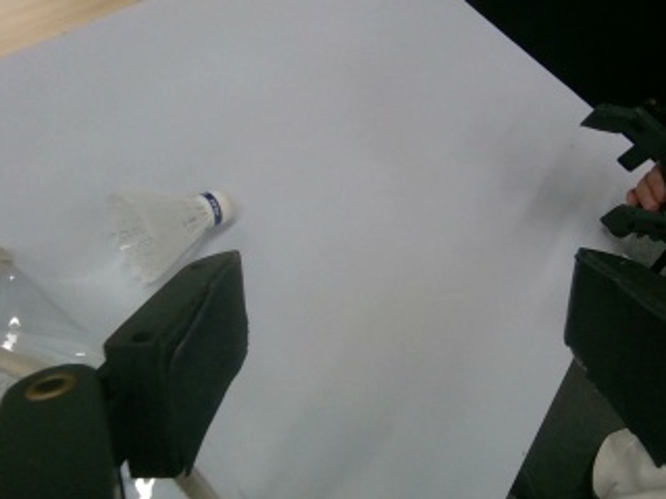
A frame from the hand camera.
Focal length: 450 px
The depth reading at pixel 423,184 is 41.7 cm.
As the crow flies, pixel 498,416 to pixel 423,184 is 21.0 cm.
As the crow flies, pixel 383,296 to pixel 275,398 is 11.4 cm.
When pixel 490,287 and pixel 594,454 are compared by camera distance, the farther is pixel 594,454.
